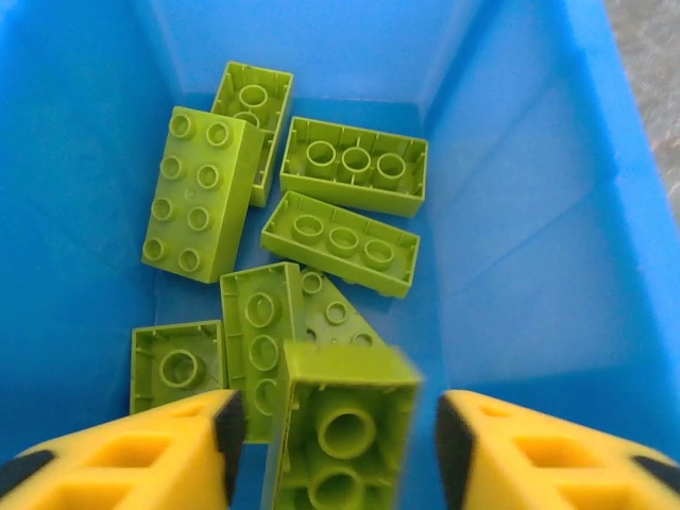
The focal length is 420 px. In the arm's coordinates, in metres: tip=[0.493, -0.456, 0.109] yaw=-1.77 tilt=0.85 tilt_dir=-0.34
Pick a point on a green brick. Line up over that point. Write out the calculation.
Green brick: at (343, 243)
Spot straight below the gripper: (340, 410)
Error right in the picture ≈ 0.011 m
Error up in the picture ≈ 0.068 m
Picture right, in the arm's axes = (cos(yaw), sin(yaw)) = (cos(-1.77), sin(-1.77)) = (-0.198, -0.980)
Picture up, in the arm's axes = (-sin(yaw), cos(yaw)) = (0.980, -0.198)
Move = error right * picture right + error up * picture up = 0.011 * (-0.198, -0.980) + 0.068 * (0.980, -0.198) = (0.064, -0.024) m
New position = tip + move = (0.493, -0.456) + (0.064, -0.024) = (0.557, -0.480) m
Distance to move = sqrt(0.064^2 + (-0.024)^2) = 0.068 m
Already lined up (within 0.02 m)? 0.068 >= 0.02, so no
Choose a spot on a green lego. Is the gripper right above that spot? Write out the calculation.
Green lego: at (177, 358)
Spot straight below the gripper: (340, 410)
Error right in the picture ≈ -0.051 m
Error up in the picture ≈ 0.020 m
Picture right, in the arm's axes = (cos(yaw), sin(yaw)) = (cos(-1.77), sin(-1.77)) = (-0.198, -0.980)
Picture up, in the arm's axes = (-sin(yaw), cos(yaw)) = (0.980, -0.198)
Move = error right * picture right + error up * picture up = -0.051 * (-0.198, -0.980) + 0.020 * (0.980, -0.198) = (0.030, 0.046) m
New position = tip + move = (0.493, -0.456) + (0.030, 0.046) = (0.523, -0.410) m
Distance to move = sqrt(0.030^2 + 0.046^2) = 0.055 m
Lined up (within 0.02 m)? 0.055 >= 0.02, so no
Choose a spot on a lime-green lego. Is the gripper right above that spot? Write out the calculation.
Lime-green lego: at (208, 165)
Spot straight below the gripper: (340, 410)
Error right in the picture ≈ -0.044 m
Error up in the picture ≈ 0.088 m
Picture right, in the arm's axes = (cos(yaw), sin(yaw)) = (cos(-1.77), sin(-1.77)) = (-0.198, -0.980)
Picture up, in the arm's axes = (-sin(yaw), cos(yaw)) = (0.980, -0.198)
Move = error right * picture right + error up * picture up = -0.044 * (-0.198, -0.980) + 0.088 * (0.980, -0.198) = (0.095, 0.026) m
New position = tip + move = (0.493, -0.456) + (0.095, 0.026) = (0.588, -0.430) m
Distance to move = sqrt(0.095^2 + 0.026^2) = 0.098 m
Lined up (within 0.02 m)? 0.098 >= 0.02, so no
